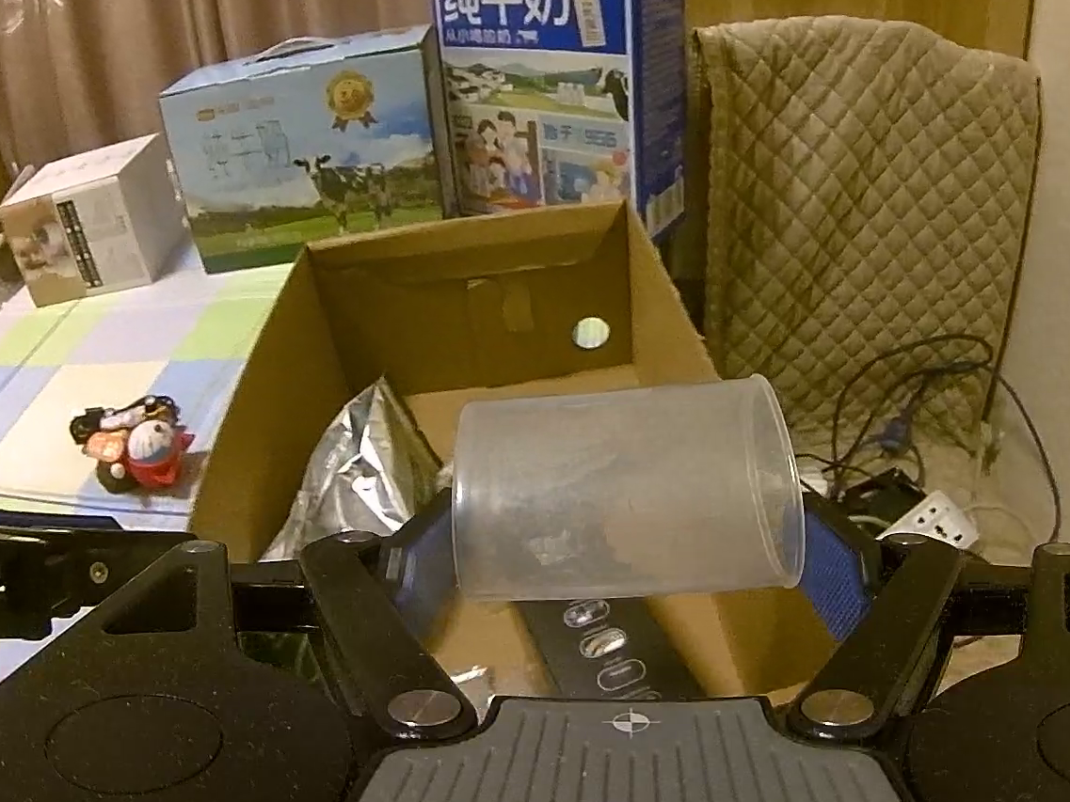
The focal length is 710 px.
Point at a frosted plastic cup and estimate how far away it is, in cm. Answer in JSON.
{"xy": [660, 490], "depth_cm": 12.3}
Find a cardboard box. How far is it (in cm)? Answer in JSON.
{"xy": [299, 142], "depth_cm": 58.8}
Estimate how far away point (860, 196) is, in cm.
71.4
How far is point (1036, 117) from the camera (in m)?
0.68
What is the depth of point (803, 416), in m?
0.83
